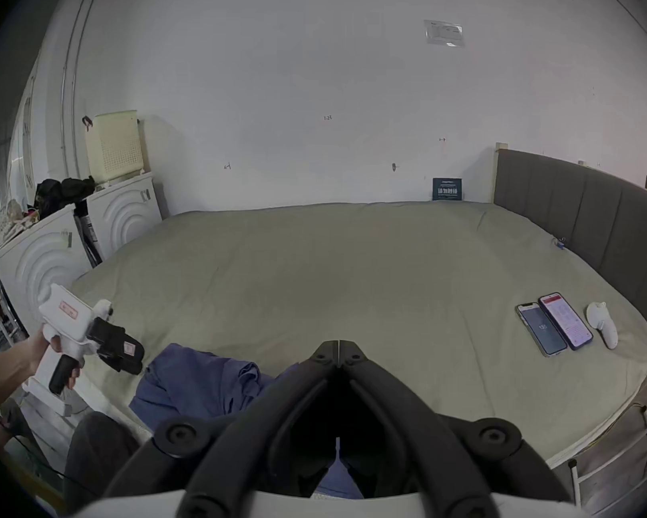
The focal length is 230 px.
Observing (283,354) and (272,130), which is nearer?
(283,354)

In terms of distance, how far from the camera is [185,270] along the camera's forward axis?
26.04 inches

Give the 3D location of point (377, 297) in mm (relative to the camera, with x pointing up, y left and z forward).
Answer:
(-85, -116, 481)

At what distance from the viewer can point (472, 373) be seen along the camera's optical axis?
282 mm

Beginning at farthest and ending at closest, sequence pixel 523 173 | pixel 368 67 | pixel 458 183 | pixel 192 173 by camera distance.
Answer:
pixel 192 173
pixel 458 183
pixel 368 67
pixel 523 173

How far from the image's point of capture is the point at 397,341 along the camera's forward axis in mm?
371

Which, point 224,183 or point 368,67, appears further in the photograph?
point 224,183

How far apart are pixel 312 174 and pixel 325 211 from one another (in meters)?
0.28

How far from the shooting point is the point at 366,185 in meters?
1.17

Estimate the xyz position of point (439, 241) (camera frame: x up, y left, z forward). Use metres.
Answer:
(0.052, -0.372, 0.666)

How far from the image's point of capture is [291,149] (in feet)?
3.73

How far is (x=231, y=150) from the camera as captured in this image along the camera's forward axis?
3.871 feet

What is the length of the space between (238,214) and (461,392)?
1218 mm

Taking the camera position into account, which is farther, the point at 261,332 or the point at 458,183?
the point at 458,183

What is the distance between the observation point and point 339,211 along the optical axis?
104.2 cm

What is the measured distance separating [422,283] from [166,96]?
181.1 cm

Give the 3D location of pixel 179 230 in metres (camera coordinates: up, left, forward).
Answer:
(0.135, 0.746, 1.020)

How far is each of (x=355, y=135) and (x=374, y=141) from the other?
0.341ft

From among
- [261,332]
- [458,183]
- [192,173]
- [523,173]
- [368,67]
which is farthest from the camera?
[192,173]

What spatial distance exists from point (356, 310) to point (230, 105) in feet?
4.26

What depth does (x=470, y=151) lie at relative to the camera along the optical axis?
97.5 cm

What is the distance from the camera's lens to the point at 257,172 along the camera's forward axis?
1.23 meters

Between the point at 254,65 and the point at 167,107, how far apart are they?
69.8 cm
